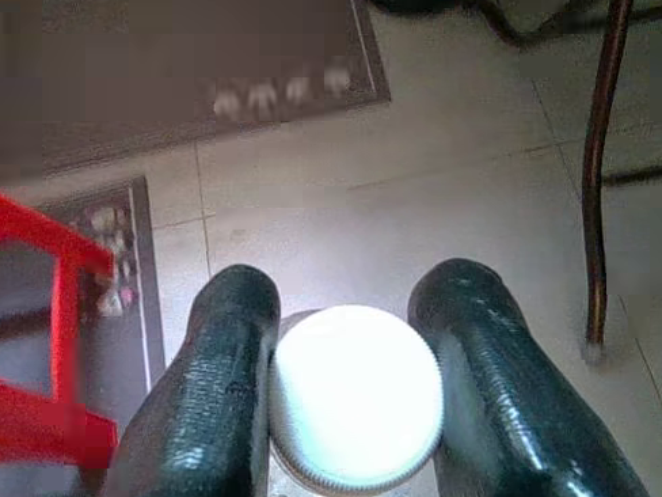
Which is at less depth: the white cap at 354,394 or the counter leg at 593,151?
The closer one is the white cap.
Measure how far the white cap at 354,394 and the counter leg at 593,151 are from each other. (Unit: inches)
Straight line: 27.3 inches.
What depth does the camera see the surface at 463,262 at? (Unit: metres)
That's 0.099 metres.
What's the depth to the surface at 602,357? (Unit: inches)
Roughly 30.0 inches from the viewpoint.
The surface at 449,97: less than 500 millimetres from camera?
No
